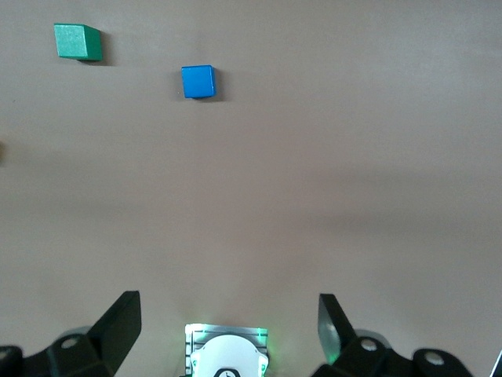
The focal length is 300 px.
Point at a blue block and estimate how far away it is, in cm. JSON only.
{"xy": [199, 80], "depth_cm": 50.5}
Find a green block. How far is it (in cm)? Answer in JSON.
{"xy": [77, 41], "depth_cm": 48.4}
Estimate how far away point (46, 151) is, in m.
0.59
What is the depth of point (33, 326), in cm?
72.5
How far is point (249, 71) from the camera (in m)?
0.54
